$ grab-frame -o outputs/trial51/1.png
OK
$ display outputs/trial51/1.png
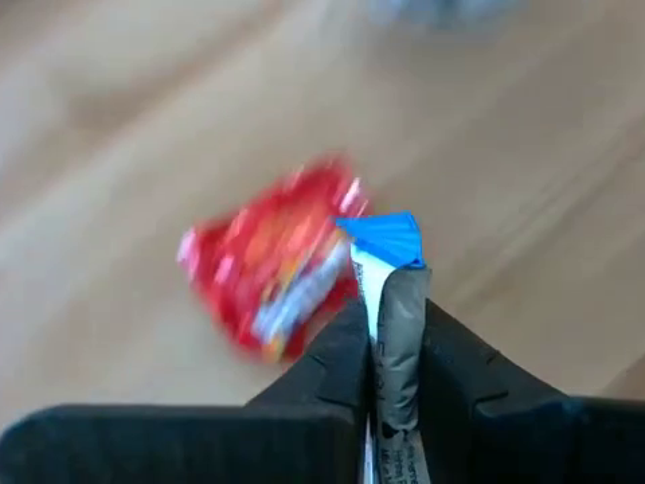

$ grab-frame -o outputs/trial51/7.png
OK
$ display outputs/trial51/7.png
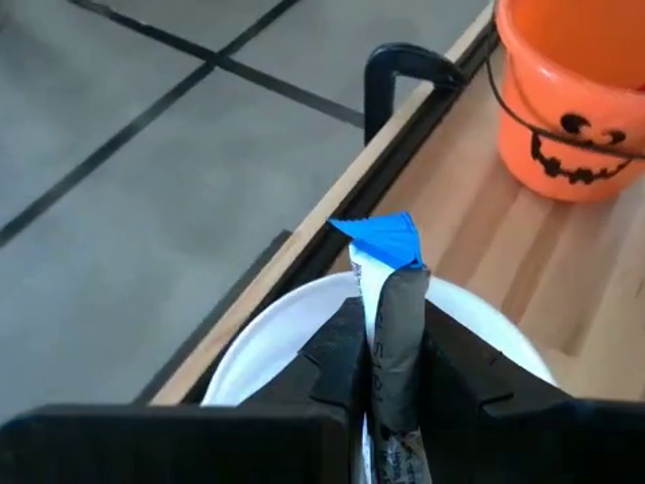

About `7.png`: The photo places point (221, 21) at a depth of 2152 millimetres.
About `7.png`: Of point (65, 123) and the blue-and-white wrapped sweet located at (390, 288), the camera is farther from point (65, 123).
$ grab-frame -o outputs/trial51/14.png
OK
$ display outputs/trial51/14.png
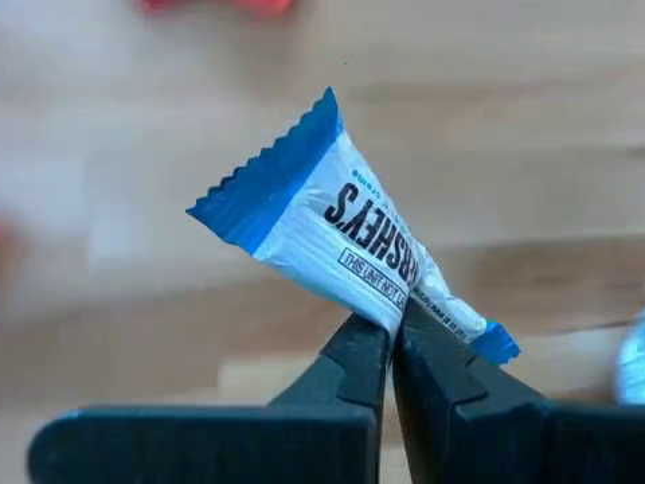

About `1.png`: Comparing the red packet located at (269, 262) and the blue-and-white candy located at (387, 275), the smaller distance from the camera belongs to the blue-and-white candy.
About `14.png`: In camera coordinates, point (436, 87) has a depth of 193 millimetres.
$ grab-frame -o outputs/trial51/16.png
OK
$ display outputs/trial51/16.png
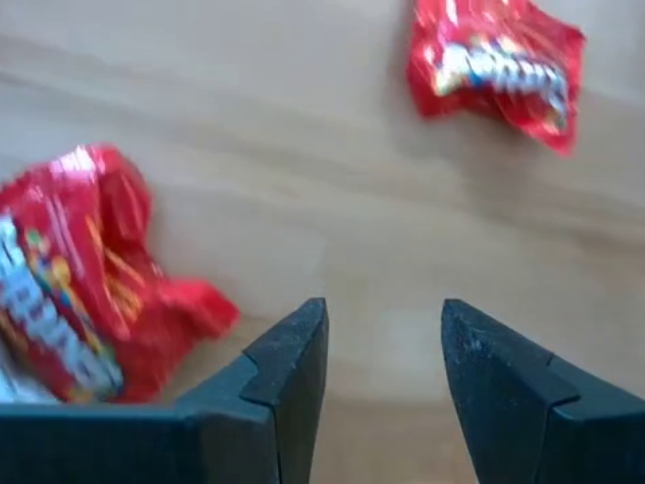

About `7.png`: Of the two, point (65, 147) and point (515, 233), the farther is point (65, 147).
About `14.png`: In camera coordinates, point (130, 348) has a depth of 179 millimetres.
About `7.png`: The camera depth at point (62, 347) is 1304 millimetres.
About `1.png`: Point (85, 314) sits 195 millimetres from the camera.
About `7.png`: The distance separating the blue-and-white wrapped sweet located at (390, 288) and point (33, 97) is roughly 2362 millimetres.
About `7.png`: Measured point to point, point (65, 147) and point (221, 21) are 950 millimetres apart.
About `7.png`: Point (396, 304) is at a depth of 81 millimetres.
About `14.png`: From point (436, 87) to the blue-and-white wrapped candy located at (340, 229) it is 138 millimetres.
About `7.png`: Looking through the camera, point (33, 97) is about 1969 millimetres away.
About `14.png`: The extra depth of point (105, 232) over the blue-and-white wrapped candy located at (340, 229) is 96 millimetres.
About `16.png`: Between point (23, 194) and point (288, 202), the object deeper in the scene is point (288, 202).
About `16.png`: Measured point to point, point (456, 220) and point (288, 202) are 69 millimetres apart.
